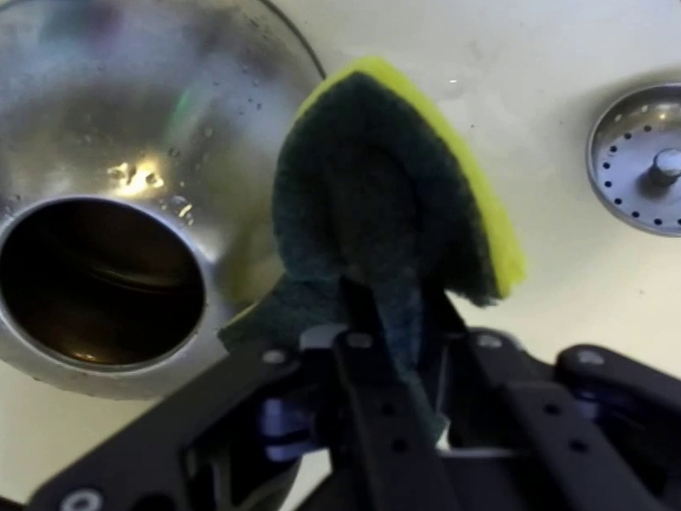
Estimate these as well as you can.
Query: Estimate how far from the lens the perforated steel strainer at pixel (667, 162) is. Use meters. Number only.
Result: 0.311
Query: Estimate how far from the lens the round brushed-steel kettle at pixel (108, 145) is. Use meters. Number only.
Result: 0.188
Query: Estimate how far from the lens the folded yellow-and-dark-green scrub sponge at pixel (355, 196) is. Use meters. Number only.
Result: 0.146
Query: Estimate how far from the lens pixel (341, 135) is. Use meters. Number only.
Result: 0.143
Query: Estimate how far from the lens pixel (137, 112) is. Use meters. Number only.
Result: 0.192
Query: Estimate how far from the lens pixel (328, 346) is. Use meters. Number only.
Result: 0.133
